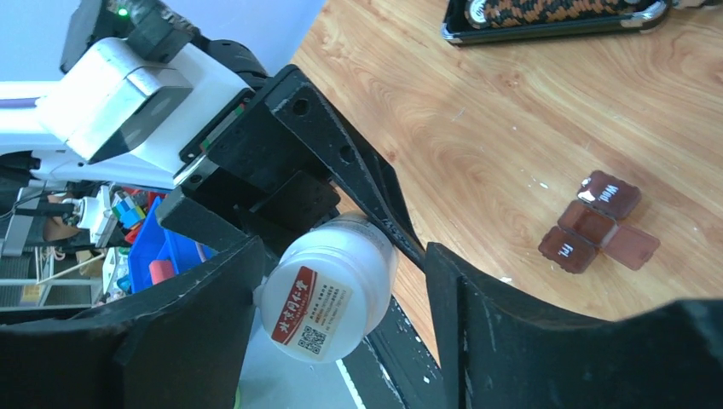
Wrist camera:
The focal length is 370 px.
In camera coordinates, the spot at (557, 189) has a depth of 34.8 centimeters.
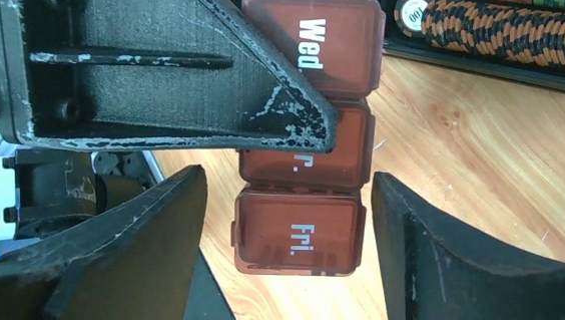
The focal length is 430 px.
In camera coordinates, the spot at (188, 123) has a depth of 12.2 centimeters.
